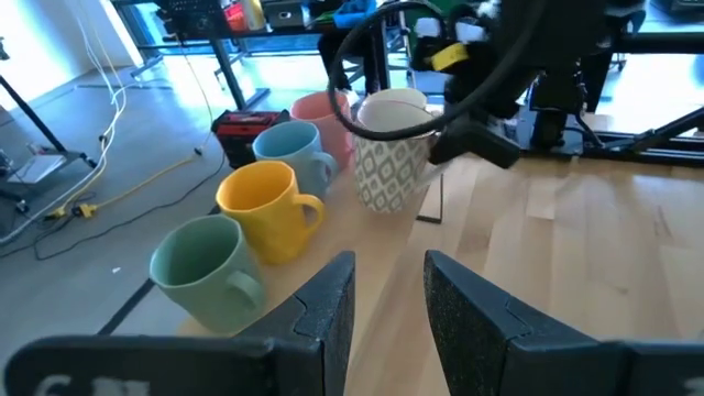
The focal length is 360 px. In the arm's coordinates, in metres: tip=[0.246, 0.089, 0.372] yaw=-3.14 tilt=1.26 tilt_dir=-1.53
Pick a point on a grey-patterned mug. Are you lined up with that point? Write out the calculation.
Grey-patterned mug: pixel (392, 165)
Where the gripper would land if lowered vertically: below the picture
Error right in the picture ≈ 0.012 m
Error up in the picture ≈ 0.233 m
Picture right, in the arm's axes = (cos(yaw), sin(yaw)) = (cos(-3.14), sin(-3.14)) = (-1.000, -0.002)
Picture up, in the arm's axes = (-sin(yaw), cos(yaw)) = (0.002, -1.000)
Move = error right * picture right + error up * picture up = 0.012 * (-1.000, -0.002) + 0.233 * (0.002, -1.000) = (-0.012, -0.233) m
Goal = tip + move = (0.246, 0.089) + (-0.012, -0.233) = (0.234, -0.144) m
Length of the move = sqrt((-0.012)^2 + (-0.233)^2) = 0.233 m
Lined up (within 0.02 m)? 0.233 >= 0.02, so no
